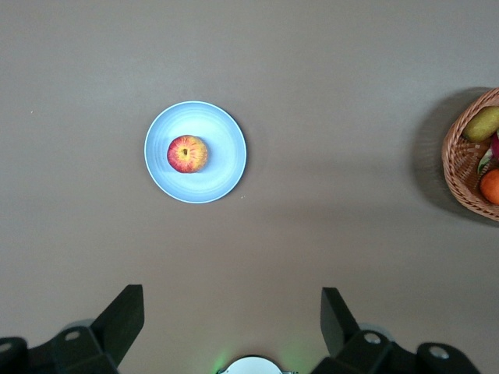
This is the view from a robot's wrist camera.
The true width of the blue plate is 19.9 centimetres.
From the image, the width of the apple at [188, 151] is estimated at 7.4 centimetres.
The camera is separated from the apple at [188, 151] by 54.9 centimetres.
